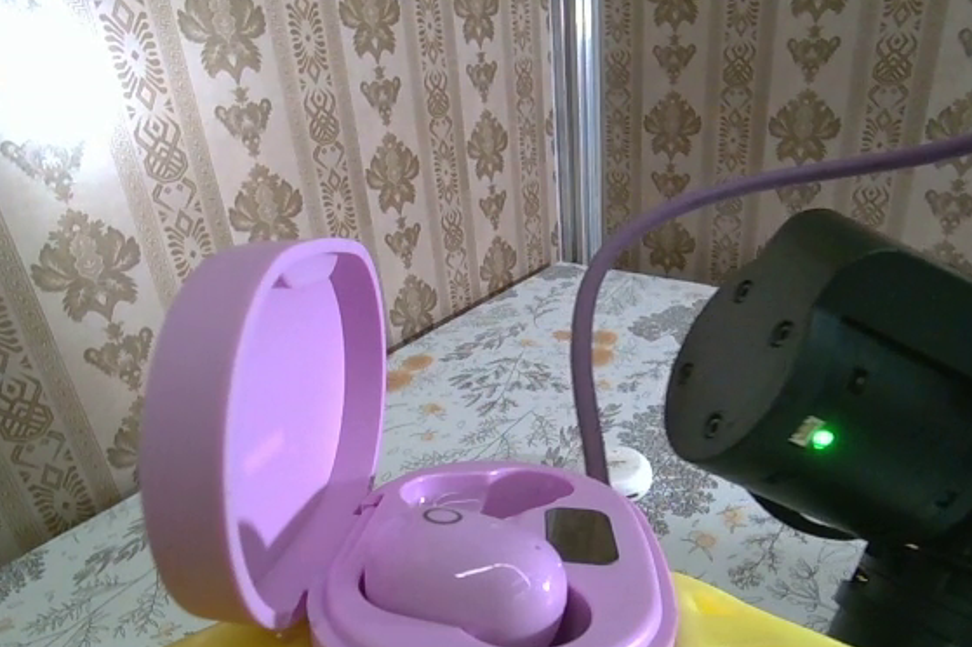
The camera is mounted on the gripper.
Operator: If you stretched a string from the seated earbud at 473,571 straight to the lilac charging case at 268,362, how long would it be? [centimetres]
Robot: 3.7 centimetres.
